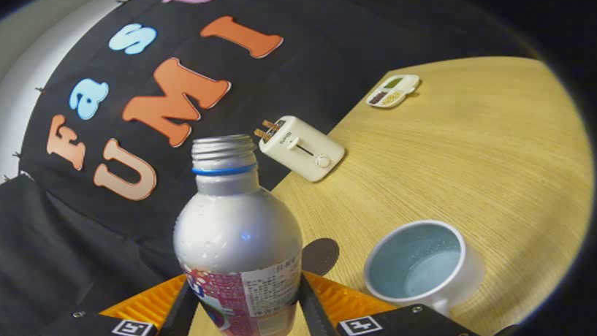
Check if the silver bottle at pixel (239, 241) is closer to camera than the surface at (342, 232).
Yep

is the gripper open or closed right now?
it's open, with its fingers spread apart around the bottle.

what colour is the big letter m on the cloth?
the big letter m is orange.

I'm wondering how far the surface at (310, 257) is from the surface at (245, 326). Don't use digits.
Eleven inches

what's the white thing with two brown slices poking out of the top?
it's a toaster, seemingly a toy one.

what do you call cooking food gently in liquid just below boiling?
simmering

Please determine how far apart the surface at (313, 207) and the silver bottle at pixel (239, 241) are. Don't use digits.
Sixteen inches

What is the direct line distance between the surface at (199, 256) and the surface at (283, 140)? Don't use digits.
Seventeen inches

